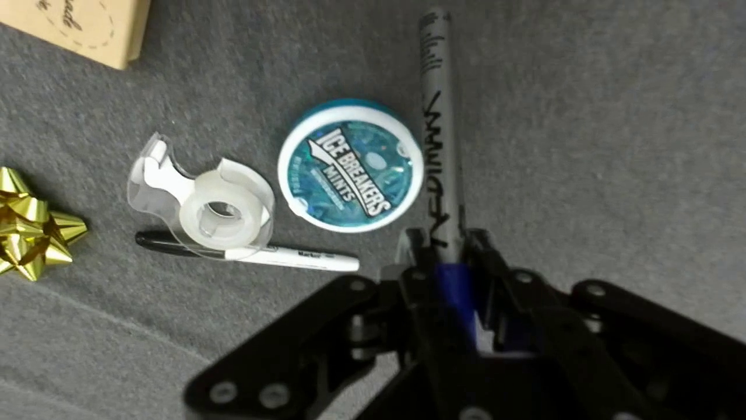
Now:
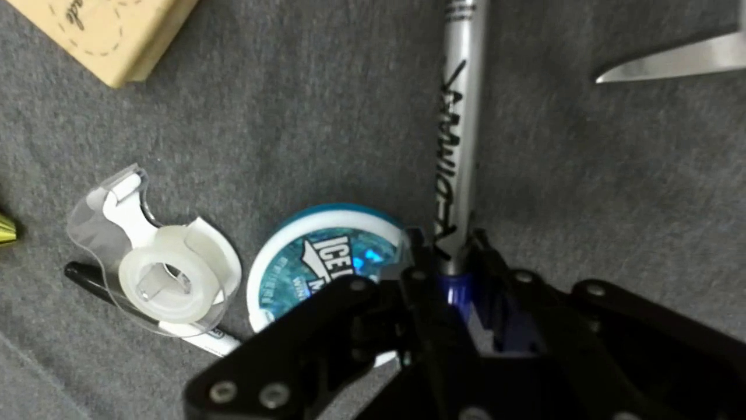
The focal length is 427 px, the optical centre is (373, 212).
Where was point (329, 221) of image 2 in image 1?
[323, 121]
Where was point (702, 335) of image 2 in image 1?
on the gripper
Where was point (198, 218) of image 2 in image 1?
[222, 159]
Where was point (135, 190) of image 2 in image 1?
[165, 154]
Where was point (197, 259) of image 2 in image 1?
[237, 188]
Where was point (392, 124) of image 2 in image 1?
[347, 22]
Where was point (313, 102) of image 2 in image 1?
[278, 26]
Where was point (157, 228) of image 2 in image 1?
[193, 180]
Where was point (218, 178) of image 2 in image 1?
[226, 119]
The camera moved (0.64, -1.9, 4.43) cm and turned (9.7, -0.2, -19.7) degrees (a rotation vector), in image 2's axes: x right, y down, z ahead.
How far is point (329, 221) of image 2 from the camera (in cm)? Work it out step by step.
Same point in image 1: (323, 121)
Lens distortion: small
With the camera's turn undone = (323, 121) rotated by (-9.7, 0.2, 19.7) degrees = (346, 182)
Parallax in y = 182 - 221 = -39 px
Pixels from centre = 182 - 212 = -30 px
Depth = (focal length * move down - pixels from centre * move ahead) / parallax = (427 * (-1.9) - (-30) * 4.43) / (-39) = (-811.3 - (-132.9)) / (-39) = -678.4 / (-39) = 17.4 cm
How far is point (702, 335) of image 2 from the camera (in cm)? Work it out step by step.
Same point in image 1: it moves with the camera, so can't triangulate
Depth by eye ~ 10.2 cm
